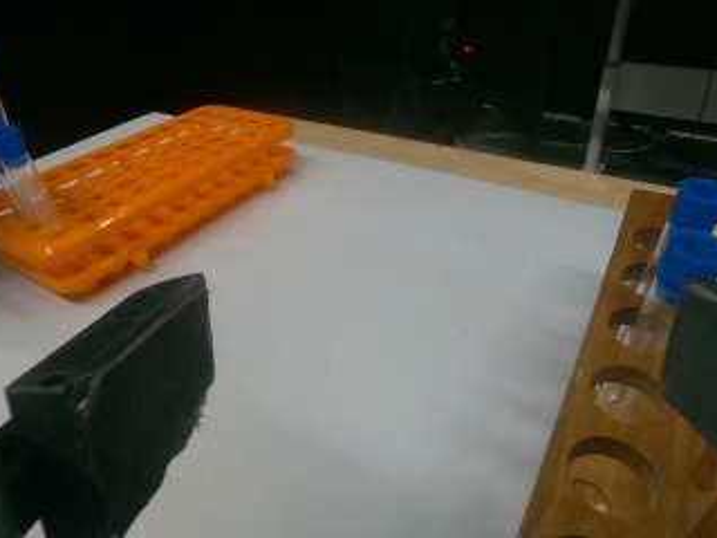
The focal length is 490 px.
Q1. does the white worktop @ (x=395, y=290) exceed 50 centimeters in distance from the camera
A. Yes
B. No
A1. B

Q2. Can you measure pixel (x=41, y=341) to the white worktop @ (x=395, y=290)?
A. 10.6 centimeters
B. 22.6 centimeters
A2. B

Q3. How far away does the wooden rack @ (x=630, y=447) sit from the point where this was shot?
A. 12.8 centimeters
B. 28.8 centimeters
C. 8.5 centimeters
D. 19.2 centimeters
A3. A

Q4. Can you tell how far pixel (x=626, y=263) is from the camera?
A. 160.7 centimeters
B. 38.5 centimeters
C. 78.7 centimeters
D. 18.8 centimeters
A4. D

Q5. Need depth of pixel (x=41, y=341) from the camera.
A. 31.6 centimeters
B. 61.6 centimeters
A5. A

Q6. Which is further into the scene, pixel (x=175, y=321) or pixel (x=487, y=420)?
A. pixel (x=175, y=321)
B. pixel (x=487, y=420)
A6. B

